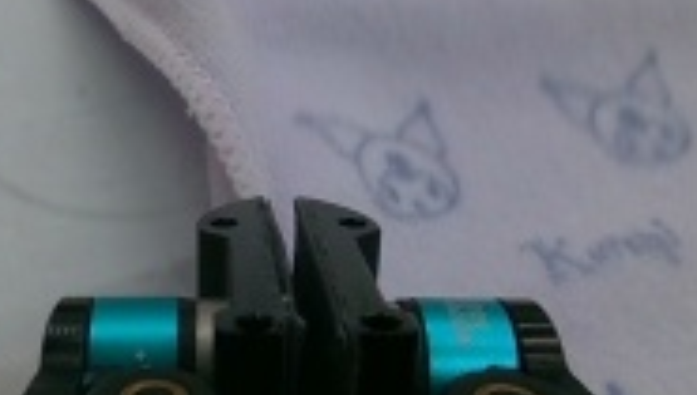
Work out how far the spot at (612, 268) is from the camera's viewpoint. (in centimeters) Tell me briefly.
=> The depth of the spot at (612, 268) is 14.6 centimetres.
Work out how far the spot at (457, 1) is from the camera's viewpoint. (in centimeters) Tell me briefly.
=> The depth of the spot at (457, 1) is 17.6 centimetres.
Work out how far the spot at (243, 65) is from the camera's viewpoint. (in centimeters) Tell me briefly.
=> The depth of the spot at (243, 65) is 14.0 centimetres.
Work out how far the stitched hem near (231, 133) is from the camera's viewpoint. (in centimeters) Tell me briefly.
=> The depth of the stitched hem near (231, 133) is 11.8 centimetres.
